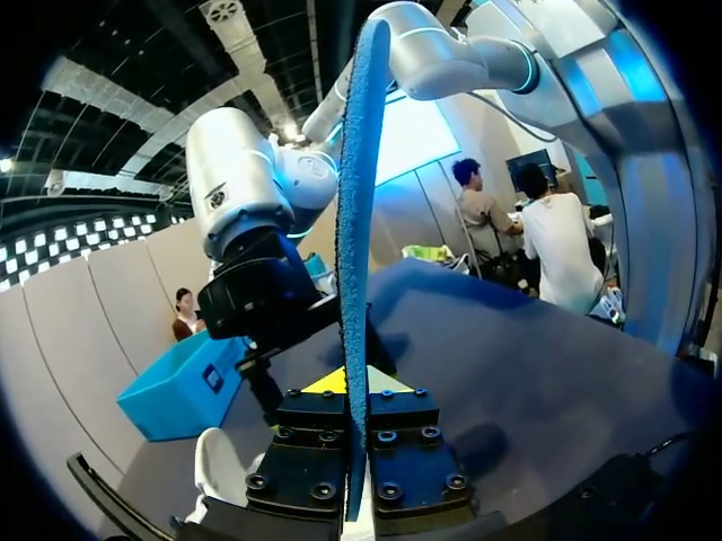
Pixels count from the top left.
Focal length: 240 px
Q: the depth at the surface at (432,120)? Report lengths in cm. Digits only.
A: 141.8
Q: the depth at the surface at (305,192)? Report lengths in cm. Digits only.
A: 27.9
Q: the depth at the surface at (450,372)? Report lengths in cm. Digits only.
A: 29.5
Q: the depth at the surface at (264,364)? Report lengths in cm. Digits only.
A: 19.4
